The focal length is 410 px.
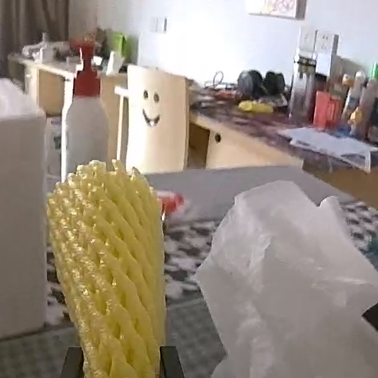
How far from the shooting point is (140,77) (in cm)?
133.5

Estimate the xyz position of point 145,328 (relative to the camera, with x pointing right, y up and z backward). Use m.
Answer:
(-0.012, -0.039, -0.111)

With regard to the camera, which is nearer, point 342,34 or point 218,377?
point 218,377

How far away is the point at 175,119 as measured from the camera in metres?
1.221

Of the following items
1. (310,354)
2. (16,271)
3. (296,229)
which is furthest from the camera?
(16,271)

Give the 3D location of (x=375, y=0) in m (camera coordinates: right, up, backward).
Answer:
(0.652, 0.653, -1.211)

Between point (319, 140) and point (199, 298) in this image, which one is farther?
point (319, 140)

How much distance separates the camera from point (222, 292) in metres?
0.189

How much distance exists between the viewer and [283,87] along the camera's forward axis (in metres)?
1.503

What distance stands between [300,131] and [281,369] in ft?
3.467

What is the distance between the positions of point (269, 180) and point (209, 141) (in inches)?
19.75

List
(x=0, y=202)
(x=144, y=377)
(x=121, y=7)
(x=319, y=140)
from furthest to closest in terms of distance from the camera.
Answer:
(x=121, y=7)
(x=319, y=140)
(x=0, y=202)
(x=144, y=377)

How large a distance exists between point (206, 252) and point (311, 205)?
0.247 meters

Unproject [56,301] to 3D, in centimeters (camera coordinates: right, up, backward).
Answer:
(-10.7, -9.1, -31.5)

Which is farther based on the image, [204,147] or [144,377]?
[204,147]

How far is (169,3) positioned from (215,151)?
56.16 inches

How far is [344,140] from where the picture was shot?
114.7 cm

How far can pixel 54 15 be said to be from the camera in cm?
342.5

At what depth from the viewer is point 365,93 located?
48.57 inches

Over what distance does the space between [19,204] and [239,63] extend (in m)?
1.721

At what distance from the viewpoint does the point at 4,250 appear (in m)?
0.240

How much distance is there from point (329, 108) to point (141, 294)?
128.6cm

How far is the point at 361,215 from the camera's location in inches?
24.09
